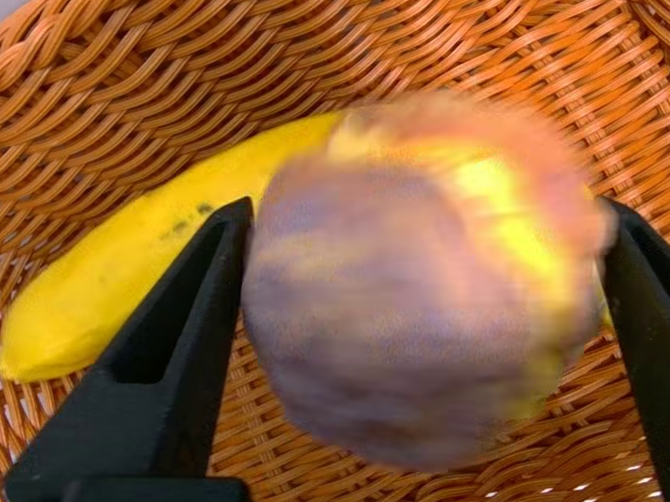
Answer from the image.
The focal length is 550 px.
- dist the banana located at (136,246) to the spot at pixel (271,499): 10 centimeters
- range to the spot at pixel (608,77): 16 centimeters
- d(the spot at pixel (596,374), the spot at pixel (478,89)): 10 centimeters
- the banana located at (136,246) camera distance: 16 centimeters
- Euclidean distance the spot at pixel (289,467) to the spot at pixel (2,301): 11 centimeters
